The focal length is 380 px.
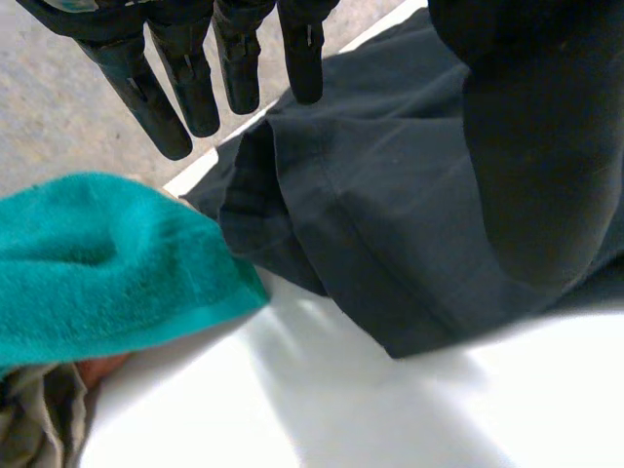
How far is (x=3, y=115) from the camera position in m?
0.501

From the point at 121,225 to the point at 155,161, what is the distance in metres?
0.411

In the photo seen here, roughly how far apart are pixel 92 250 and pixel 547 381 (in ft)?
0.837

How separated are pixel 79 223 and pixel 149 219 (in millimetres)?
52

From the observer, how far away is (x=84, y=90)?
537 mm

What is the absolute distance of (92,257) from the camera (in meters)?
0.237

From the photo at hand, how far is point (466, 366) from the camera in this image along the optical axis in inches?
6.94

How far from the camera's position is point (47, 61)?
505 mm

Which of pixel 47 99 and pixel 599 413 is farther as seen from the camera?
pixel 47 99

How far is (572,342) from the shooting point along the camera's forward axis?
162 millimetres

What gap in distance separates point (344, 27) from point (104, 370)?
0.675 metres

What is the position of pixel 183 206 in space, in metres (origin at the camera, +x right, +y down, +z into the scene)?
(-0.089, -0.021, 0.264)

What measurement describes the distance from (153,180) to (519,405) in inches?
23.80

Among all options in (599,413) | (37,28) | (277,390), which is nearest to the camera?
(599,413)

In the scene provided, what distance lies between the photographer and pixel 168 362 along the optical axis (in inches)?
10.62

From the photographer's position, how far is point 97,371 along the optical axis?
0.287 metres

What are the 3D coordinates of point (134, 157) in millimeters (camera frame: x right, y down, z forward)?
(-281, -125, 598)

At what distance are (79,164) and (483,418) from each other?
610 millimetres

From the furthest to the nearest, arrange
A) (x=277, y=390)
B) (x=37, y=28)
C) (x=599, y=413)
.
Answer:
(x=37, y=28)
(x=277, y=390)
(x=599, y=413)

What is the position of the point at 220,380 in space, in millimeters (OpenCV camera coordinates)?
(-57, 89, 237)

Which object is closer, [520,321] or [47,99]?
[520,321]

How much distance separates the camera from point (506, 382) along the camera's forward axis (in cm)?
16.4
